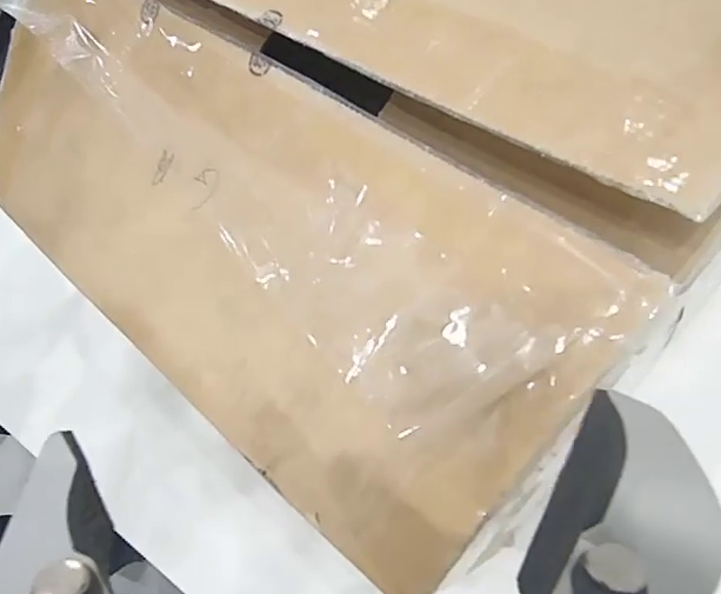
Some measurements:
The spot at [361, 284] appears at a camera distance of 191 mm.
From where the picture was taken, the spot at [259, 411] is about 203 mm away.
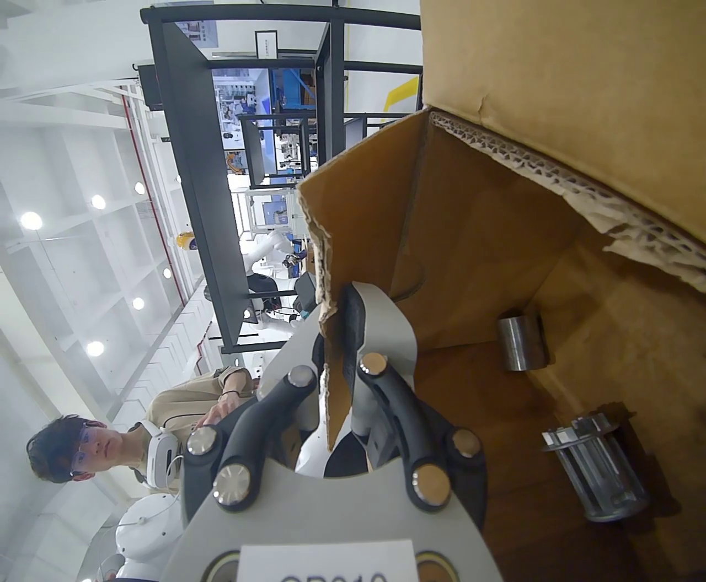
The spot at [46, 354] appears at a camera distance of 2858 mm.
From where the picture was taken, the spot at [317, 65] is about 738 mm away.
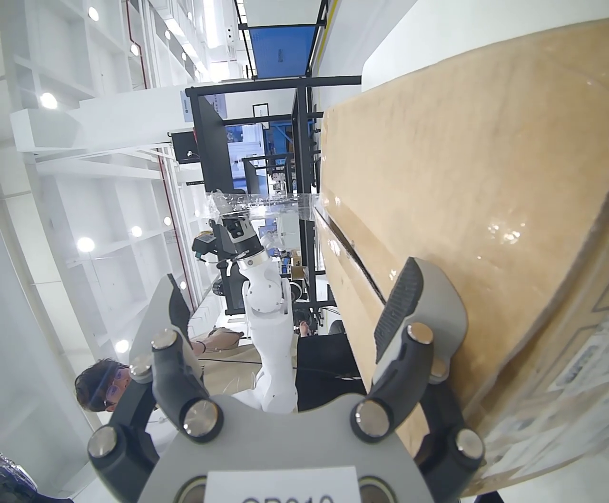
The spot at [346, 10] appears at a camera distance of 2041 mm.
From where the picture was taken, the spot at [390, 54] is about 401 mm away.
